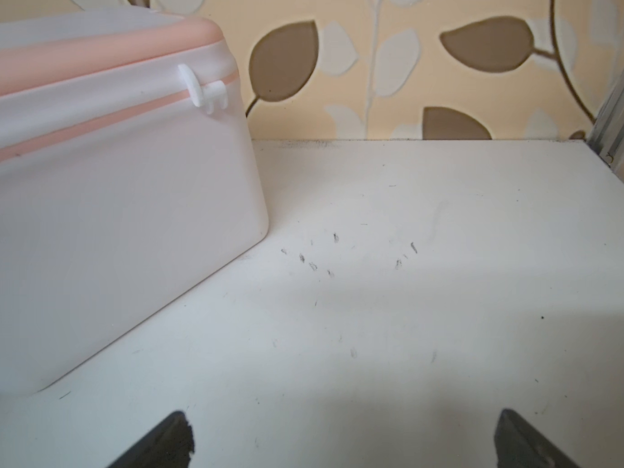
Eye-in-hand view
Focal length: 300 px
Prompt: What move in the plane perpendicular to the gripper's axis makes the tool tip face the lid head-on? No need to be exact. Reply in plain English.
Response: Roughly 14 cm left and 10 cm up.

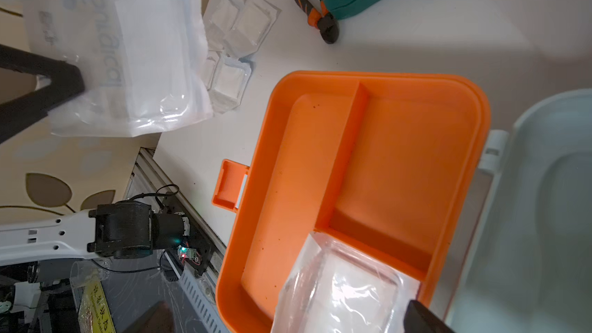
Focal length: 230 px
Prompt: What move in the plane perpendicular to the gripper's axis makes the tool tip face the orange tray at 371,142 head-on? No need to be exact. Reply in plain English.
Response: Roughly 7 cm right and 3 cm up.

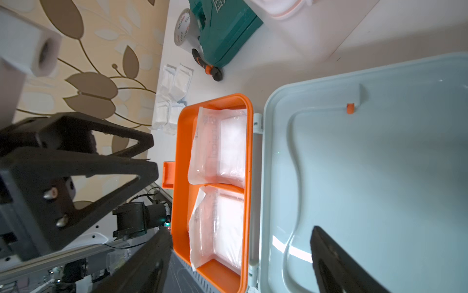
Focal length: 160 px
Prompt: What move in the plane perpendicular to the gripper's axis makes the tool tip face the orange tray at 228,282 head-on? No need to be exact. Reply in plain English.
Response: Roughly 1 cm left and 14 cm down.

